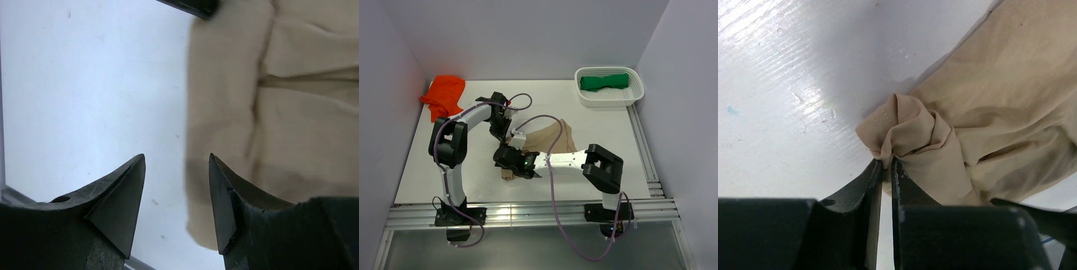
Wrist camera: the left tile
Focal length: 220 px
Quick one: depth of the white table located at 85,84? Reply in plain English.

29.7 cm from the camera.

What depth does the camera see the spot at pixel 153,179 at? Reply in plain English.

That's 24.9 cm.

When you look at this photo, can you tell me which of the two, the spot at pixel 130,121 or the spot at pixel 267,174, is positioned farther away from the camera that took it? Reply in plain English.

That's the spot at pixel 130,121.

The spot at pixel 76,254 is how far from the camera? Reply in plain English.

It's 6.3 cm away.

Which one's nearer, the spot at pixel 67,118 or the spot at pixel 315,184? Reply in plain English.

The spot at pixel 315,184, I think.

